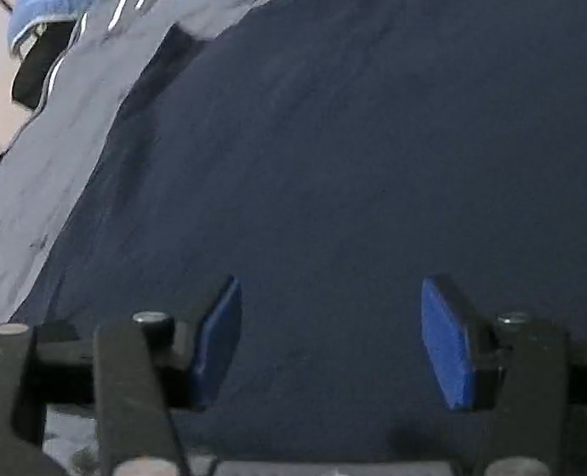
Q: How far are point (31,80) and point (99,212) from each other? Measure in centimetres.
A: 87.9 cm.
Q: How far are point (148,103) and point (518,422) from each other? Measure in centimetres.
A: 45.0 cm.
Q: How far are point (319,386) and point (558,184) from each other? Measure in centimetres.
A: 12.1 cm.
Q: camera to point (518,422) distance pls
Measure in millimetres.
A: 68 mm.
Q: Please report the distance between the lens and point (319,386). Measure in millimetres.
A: 246 mm.
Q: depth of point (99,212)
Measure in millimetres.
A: 423 mm.
